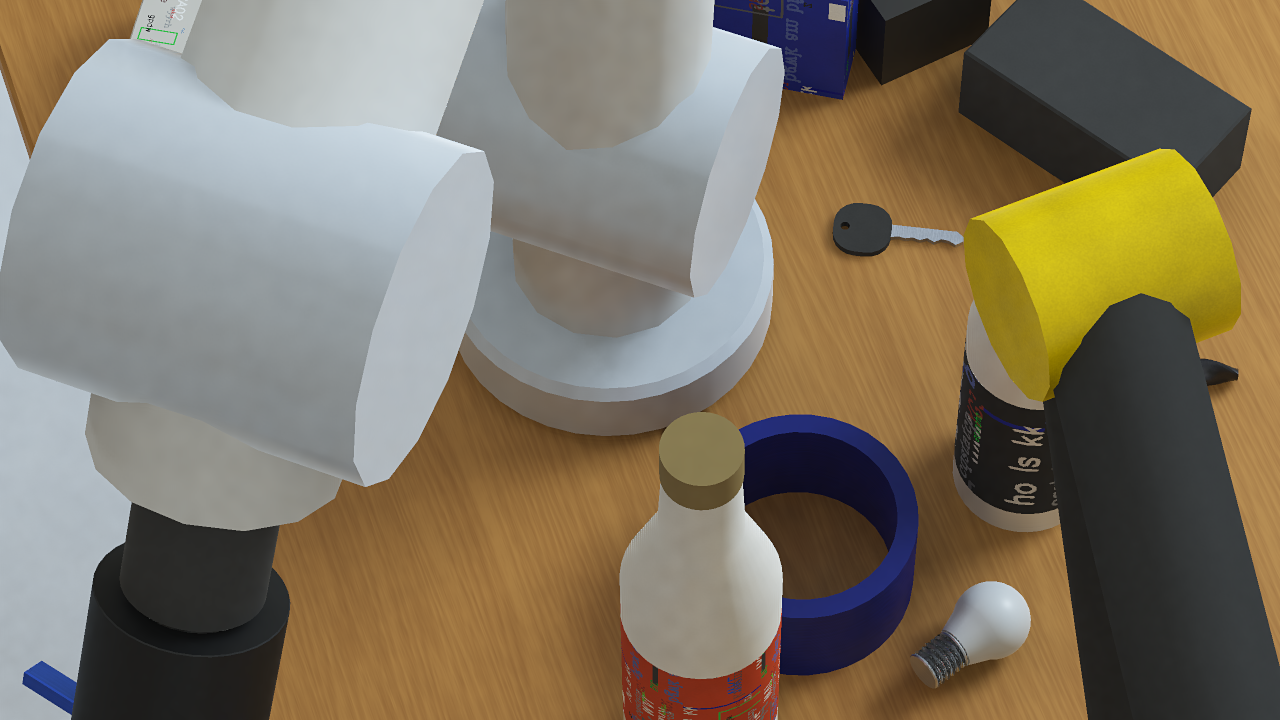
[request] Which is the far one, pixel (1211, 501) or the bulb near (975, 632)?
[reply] The bulb near (975, 632).
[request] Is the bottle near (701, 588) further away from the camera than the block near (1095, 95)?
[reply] No.
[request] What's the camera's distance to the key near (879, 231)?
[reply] 1.8 m.
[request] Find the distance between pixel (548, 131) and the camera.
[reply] 1.7 m.
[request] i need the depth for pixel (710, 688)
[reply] 1.6 m.
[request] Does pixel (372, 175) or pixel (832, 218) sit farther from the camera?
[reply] Pixel (832, 218).
